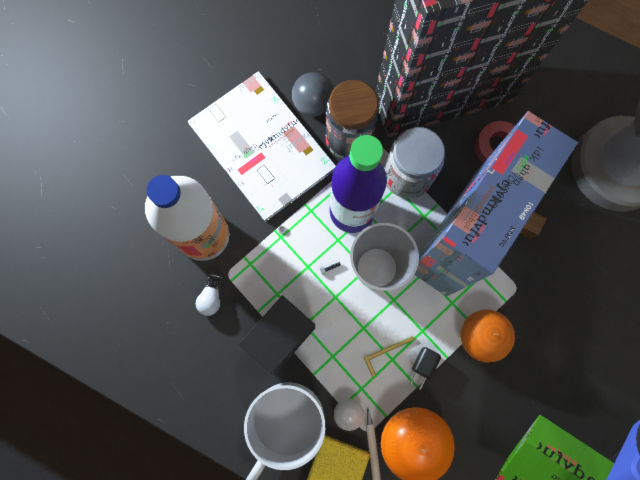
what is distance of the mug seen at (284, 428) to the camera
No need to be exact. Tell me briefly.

Estimated at 72 centimeters.

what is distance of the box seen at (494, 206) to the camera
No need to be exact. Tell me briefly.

Estimated at 57 centimeters.

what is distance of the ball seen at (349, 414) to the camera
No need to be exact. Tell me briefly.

Estimated at 70 centimeters.

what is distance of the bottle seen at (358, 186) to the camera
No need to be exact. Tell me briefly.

Estimated at 61 centimeters.

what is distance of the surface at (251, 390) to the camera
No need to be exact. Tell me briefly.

Estimated at 74 centimeters.

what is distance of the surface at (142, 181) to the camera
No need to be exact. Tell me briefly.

Estimated at 79 centimeters.

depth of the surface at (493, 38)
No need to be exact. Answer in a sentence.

It's roughly 60 centimeters from the lens.

